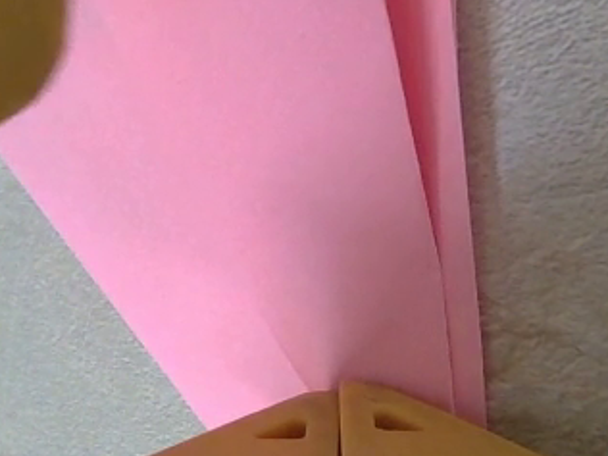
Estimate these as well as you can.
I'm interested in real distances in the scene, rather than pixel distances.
| point-to-point distance pixel column 568, row 127–pixel column 124, row 95 | 6 centimetres |
| point-to-point distance pixel column 102, row 455–pixel column 72, row 247 | 4 centimetres |
| point-to-point distance pixel column 539, row 72–pixel column 239, row 106 | 4 centimetres |
| pixel column 239, row 106 or pixel column 72, row 247 farther away | pixel column 72, row 247 |
| which farther pixel column 102, row 455 vs pixel column 124, row 95 | pixel column 102, row 455 |
| pixel column 539, row 72 distance from lens | 7 centimetres |
| pixel column 568, row 127 camera distance | 7 centimetres |
| pixel column 356, row 430 depth from viewpoint | 8 centimetres |
